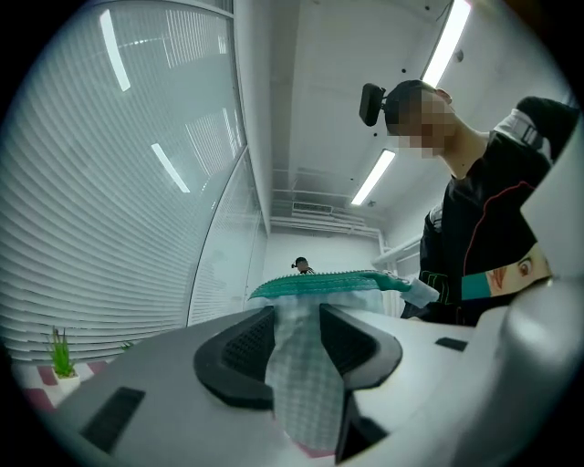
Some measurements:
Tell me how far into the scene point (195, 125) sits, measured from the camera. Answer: 0.47 m.
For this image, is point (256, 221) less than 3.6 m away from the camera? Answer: Yes.
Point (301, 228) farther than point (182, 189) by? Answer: 2.93 m.
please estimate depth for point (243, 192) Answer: 1.26 m.
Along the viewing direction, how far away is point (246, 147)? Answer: 1.13 m.
